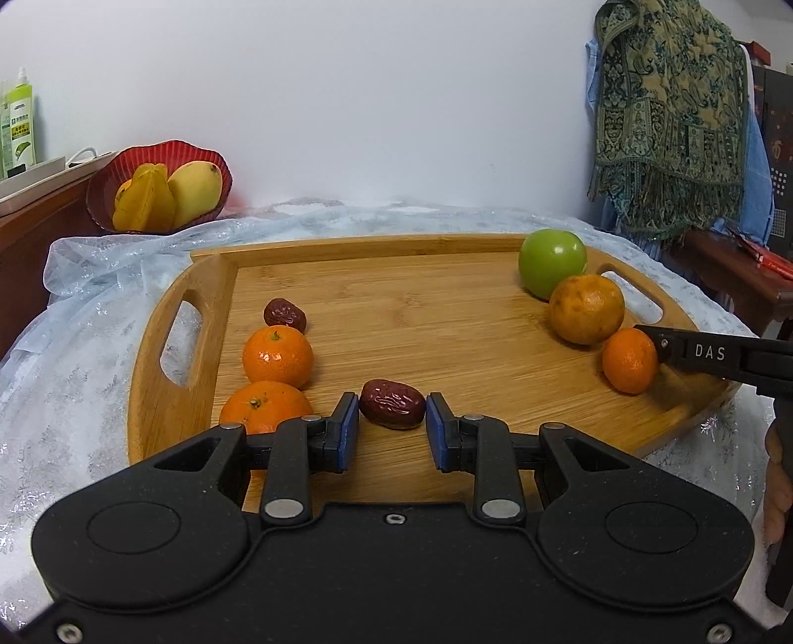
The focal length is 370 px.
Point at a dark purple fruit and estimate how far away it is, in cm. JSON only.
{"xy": [395, 405], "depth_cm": 16.2}
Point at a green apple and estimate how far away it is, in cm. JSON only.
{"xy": [551, 255], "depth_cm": 26.2}
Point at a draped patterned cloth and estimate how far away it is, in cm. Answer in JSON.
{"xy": [670, 122], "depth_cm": 54.1}
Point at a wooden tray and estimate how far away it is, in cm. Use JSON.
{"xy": [433, 314], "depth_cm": 25.7}
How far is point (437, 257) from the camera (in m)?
0.34
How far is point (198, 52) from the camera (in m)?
0.43
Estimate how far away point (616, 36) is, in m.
0.49
